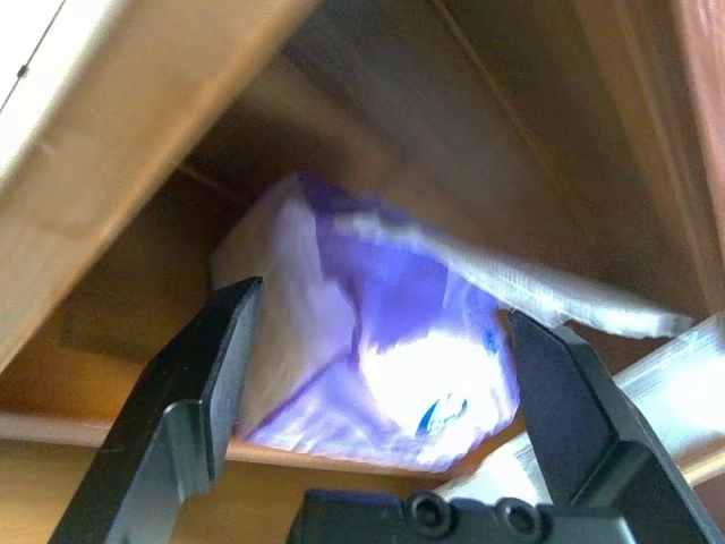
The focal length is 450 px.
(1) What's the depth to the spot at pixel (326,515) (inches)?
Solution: About 2.4 inches from the camera.
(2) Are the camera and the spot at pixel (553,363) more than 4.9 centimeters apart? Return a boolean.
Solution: True
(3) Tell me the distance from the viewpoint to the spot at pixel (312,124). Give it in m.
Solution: About 0.245 meters.
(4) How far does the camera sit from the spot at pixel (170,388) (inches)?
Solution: The camera is 2.8 inches from the spot at pixel (170,388).
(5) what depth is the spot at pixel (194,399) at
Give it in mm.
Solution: I'd say 71 millimeters.
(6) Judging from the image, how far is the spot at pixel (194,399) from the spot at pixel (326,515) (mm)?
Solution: The distance is about 27 millimeters.
